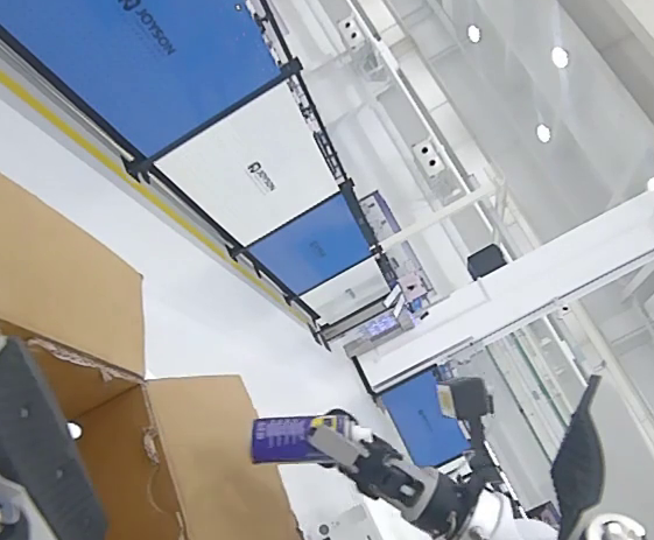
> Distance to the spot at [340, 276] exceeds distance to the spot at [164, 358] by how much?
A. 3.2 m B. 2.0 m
A. 3.2 m
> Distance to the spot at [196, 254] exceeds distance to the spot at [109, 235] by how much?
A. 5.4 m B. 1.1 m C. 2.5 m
B. 1.1 m
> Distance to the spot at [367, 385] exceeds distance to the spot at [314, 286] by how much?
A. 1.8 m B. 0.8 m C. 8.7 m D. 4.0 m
A. 1.8 m
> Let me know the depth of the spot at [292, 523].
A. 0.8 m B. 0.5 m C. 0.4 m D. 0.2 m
B. 0.5 m
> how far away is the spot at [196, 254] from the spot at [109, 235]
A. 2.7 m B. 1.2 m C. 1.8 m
B. 1.2 m
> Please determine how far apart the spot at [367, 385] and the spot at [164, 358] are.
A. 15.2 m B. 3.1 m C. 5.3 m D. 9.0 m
C. 5.3 m
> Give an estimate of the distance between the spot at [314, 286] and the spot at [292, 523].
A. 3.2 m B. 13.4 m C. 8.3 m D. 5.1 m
D. 5.1 m
